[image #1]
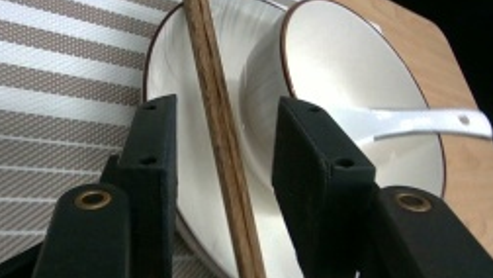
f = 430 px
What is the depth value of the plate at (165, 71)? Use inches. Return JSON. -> {"result_in": 8.2}
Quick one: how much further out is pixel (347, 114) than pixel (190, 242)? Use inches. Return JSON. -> {"result_in": 2.6}
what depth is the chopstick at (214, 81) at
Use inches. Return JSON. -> {"result_in": 7.6}
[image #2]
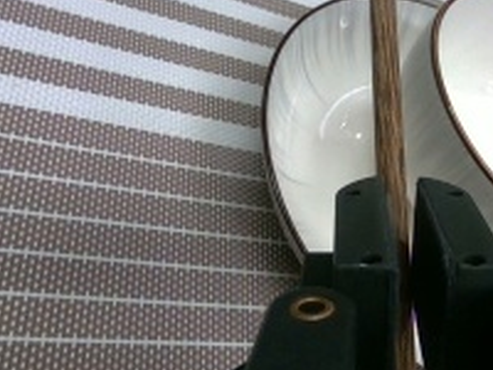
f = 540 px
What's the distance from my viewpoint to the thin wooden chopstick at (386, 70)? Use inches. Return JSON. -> {"result_in": 4.5}
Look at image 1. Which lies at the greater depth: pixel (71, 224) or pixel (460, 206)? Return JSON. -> {"result": "pixel (460, 206)"}
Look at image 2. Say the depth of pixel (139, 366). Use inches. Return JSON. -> {"result_in": 6.5}
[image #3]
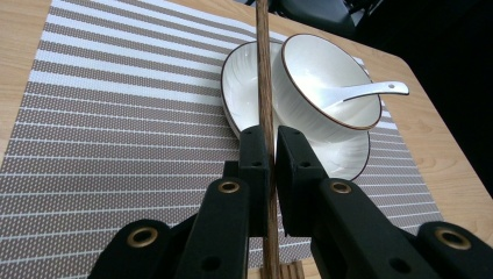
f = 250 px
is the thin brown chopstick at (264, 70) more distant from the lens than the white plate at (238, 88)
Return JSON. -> {"result": false}
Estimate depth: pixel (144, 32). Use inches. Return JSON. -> {"result_in": 10.4}
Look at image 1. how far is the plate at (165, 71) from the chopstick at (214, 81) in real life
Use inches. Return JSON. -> {"result_in": 1.2}
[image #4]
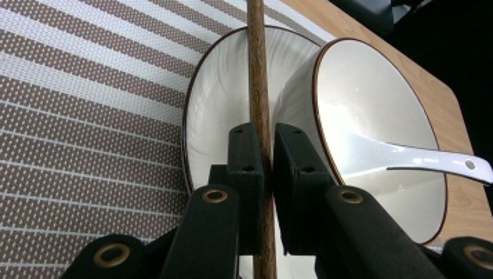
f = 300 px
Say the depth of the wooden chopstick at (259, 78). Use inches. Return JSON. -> {"result_in": 4.5}
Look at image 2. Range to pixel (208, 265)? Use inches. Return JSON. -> {"result_in": 7.4}
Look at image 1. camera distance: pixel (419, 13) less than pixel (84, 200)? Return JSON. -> {"result": false}
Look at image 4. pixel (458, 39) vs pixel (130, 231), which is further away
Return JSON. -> {"result": "pixel (458, 39)"}
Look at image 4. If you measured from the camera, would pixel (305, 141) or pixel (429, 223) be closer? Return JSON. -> {"result": "pixel (305, 141)"}
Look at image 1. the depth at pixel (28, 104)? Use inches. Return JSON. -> {"result_in": 6.7}
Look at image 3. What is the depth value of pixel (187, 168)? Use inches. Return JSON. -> {"result_in": 8.3}
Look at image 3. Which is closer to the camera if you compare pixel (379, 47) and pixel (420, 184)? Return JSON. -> {"result": "pixel (420, 184)"}
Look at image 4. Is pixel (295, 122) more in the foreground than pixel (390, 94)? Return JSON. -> {"result": true}
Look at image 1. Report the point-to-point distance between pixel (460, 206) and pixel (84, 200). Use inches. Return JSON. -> {"result_in": 15.6}
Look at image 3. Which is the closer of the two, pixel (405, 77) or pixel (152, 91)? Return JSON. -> {"result": "pixel (152, 91)"}
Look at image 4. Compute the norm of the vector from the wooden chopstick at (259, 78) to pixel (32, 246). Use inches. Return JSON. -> {"result_in": 4.4}
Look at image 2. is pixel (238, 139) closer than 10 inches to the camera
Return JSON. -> {"result": true}
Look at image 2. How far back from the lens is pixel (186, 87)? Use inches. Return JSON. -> {"result_in": 8.6}
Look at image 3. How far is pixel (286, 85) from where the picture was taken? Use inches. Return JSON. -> {"result_in": 8.3}
